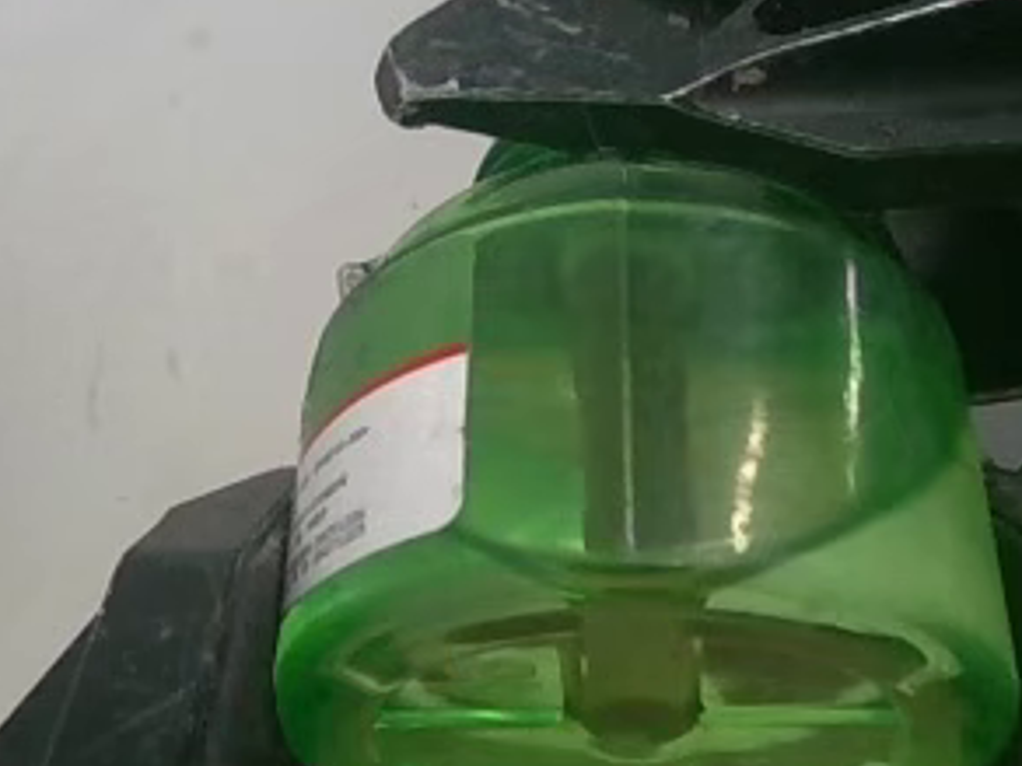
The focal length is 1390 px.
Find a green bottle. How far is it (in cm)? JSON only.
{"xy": [645, 564], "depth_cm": 6.7}
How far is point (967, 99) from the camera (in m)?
0.086
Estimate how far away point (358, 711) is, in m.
0.078
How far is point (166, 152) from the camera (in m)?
0.352
